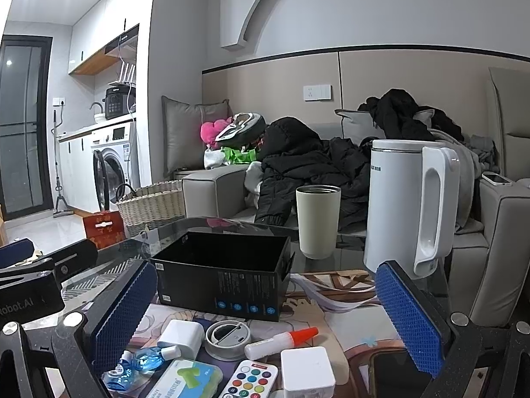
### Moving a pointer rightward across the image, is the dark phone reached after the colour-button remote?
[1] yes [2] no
[1]

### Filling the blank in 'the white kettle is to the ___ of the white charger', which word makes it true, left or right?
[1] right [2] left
[1]

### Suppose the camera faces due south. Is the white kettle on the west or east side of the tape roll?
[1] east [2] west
[2]

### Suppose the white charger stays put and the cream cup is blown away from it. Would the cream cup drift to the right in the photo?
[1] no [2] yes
[2]

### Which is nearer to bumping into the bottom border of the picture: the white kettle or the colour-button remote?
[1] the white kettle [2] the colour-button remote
[2]

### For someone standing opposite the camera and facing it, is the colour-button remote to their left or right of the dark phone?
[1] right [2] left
[1]

